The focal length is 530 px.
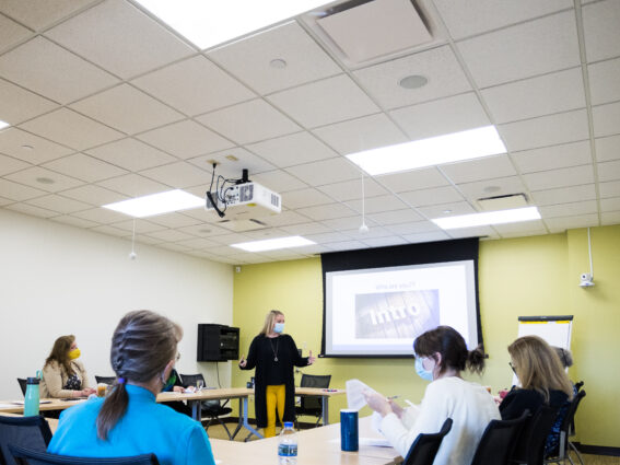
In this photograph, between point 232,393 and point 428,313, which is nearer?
point 232,393

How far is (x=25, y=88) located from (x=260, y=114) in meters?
1.62

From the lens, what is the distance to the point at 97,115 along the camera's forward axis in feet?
13.1

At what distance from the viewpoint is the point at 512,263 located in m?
8.03

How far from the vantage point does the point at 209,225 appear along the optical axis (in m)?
7.24

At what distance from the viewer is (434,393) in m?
2.31

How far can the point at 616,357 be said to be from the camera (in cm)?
690

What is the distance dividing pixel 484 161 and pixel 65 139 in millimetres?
3690

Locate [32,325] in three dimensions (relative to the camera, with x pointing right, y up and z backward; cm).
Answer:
(-363, -121, -665)

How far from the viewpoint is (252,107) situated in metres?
3.92

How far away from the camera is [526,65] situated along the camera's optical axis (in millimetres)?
3457

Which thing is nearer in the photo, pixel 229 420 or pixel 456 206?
pixel 456 206

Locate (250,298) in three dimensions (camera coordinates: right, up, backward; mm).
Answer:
(-1146, -1271, -10034)

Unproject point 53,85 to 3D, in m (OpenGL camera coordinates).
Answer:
(-1.73, 0.97, -3.56)

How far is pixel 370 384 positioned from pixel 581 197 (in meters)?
4.20

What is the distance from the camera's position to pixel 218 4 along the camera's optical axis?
9.25ft

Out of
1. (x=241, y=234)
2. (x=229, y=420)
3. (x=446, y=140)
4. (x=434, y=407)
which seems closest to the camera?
(x=434, y=407)

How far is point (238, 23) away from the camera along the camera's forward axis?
297 cm

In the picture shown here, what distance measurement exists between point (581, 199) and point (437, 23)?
13.1 feet

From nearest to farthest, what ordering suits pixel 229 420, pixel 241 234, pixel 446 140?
pixel 446 140, pixel 241 234, pixel 229 420

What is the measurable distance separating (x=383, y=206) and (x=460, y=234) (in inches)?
81.6

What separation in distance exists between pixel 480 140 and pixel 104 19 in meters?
3.07

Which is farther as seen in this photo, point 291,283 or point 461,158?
point 291,283
